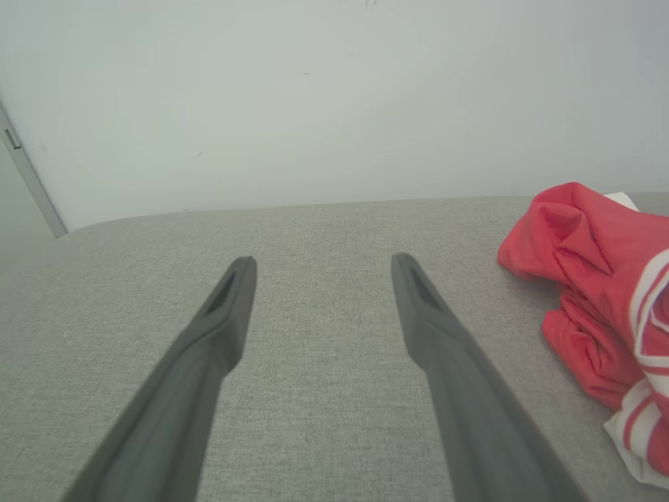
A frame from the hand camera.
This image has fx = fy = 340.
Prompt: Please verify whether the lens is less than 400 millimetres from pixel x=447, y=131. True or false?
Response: False

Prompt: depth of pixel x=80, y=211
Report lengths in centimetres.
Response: About 71.2 centimetres

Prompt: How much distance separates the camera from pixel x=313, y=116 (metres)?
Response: About 0.584 metres

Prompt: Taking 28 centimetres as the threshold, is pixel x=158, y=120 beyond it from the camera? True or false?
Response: True

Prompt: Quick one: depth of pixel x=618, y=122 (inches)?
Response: About 22.1 inches

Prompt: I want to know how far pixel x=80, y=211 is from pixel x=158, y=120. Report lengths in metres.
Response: About 0.289 metres

